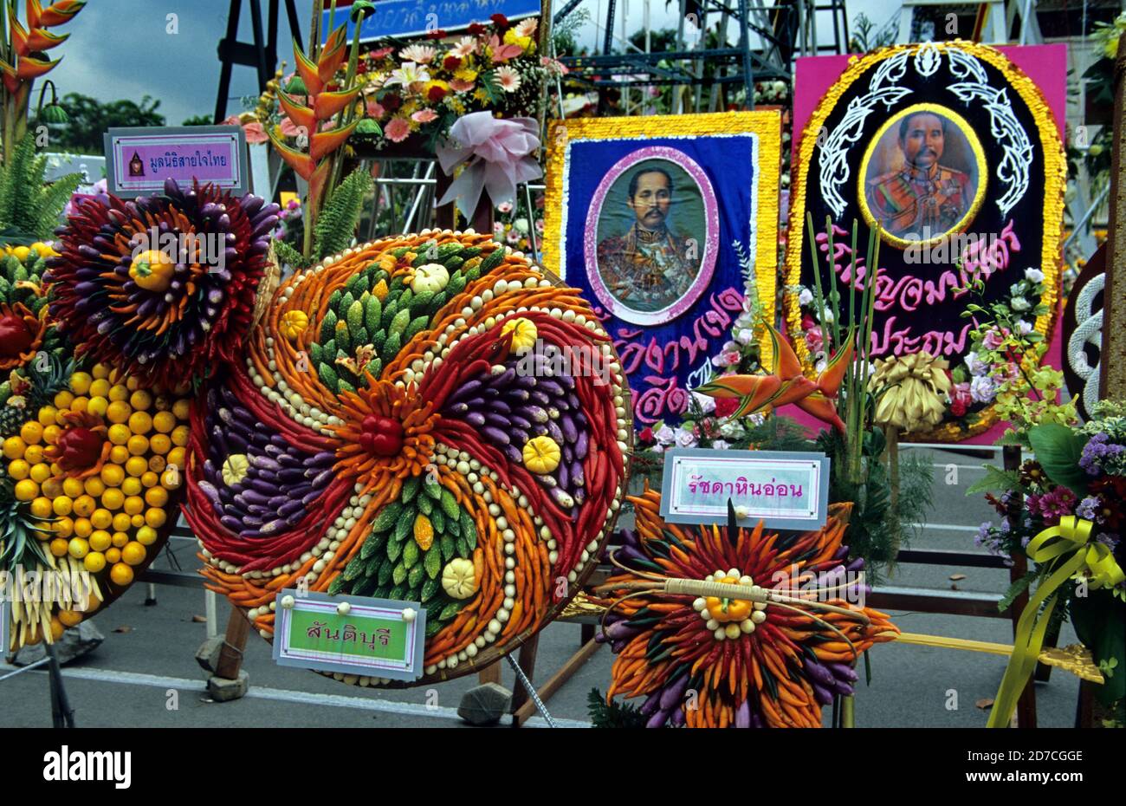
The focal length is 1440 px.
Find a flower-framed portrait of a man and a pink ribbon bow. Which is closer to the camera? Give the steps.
Flower-framed portrait of a man: pixel (667, 239), depth: about 491.5 cm
Pink ribbon bow: pixel (488, 158), depth: about 411.4 cm
Comparison: 411.4 < 491.5
Closer to the camera: pink ribbon bow
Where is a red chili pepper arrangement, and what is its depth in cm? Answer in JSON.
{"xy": [735, 633], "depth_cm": 286.3}
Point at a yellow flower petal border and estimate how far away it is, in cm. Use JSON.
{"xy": [1050, 202], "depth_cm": 446.5}
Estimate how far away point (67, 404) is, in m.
3.126
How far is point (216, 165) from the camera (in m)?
3.158
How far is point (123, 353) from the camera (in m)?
3.018
